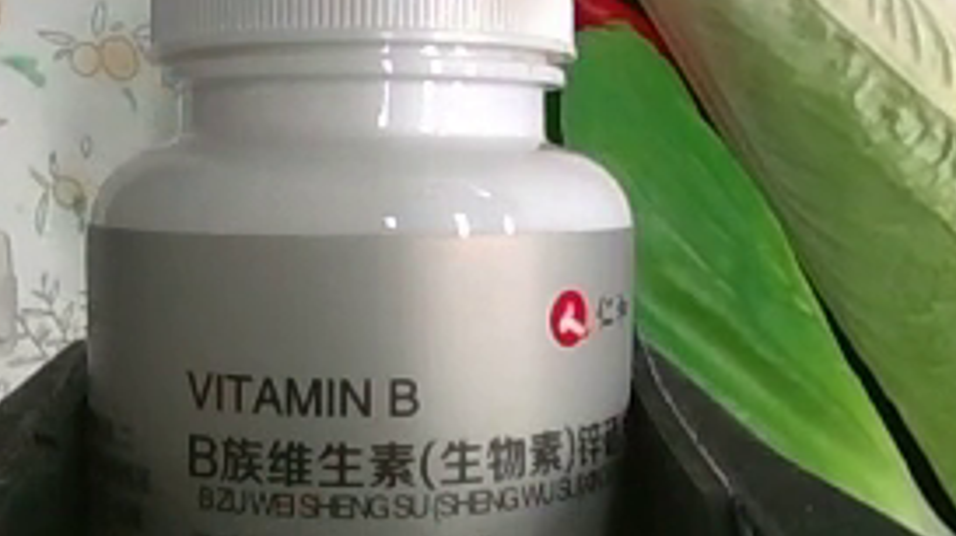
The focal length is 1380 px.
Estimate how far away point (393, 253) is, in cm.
10.4
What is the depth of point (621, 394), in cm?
12.0
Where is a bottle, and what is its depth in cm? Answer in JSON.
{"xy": [358, 285], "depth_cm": 10.4}
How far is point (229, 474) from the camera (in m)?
0.106
